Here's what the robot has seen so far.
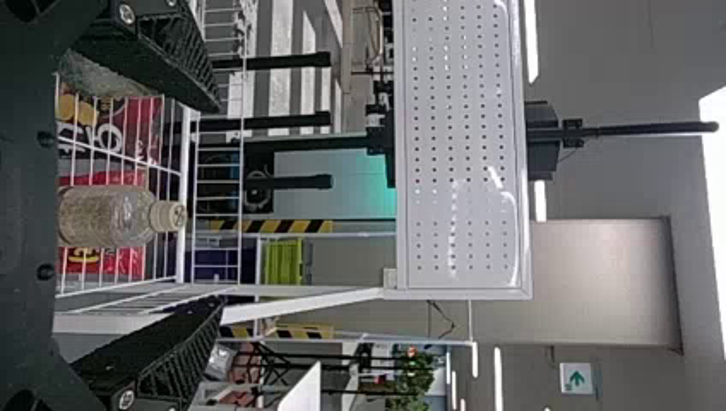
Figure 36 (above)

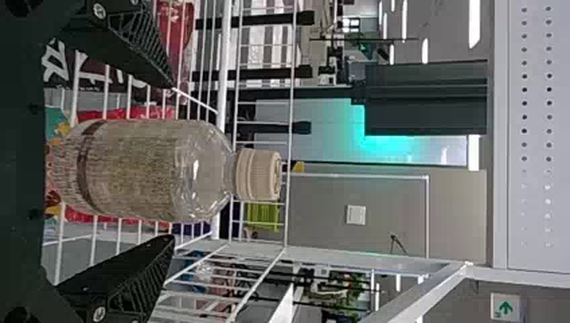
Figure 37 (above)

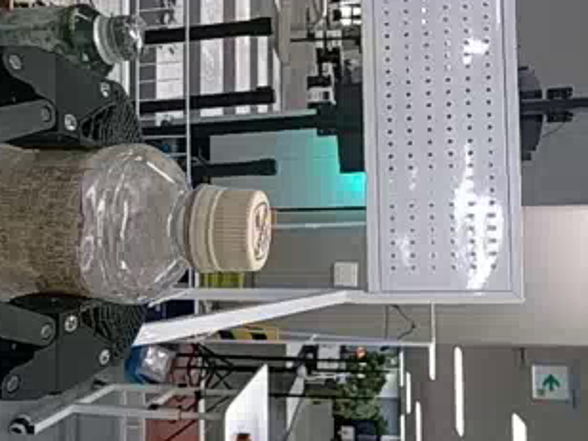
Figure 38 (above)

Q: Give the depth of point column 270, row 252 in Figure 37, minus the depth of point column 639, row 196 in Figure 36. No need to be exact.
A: -192 cm
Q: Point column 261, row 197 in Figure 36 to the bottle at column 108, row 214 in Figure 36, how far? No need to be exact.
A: 202 cm
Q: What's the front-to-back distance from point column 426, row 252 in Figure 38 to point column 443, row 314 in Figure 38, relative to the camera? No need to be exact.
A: 155 cm
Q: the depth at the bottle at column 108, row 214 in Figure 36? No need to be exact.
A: 35 cm
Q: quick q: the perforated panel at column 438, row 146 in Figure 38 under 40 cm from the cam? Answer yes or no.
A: No
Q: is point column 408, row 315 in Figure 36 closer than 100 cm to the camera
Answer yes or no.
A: No
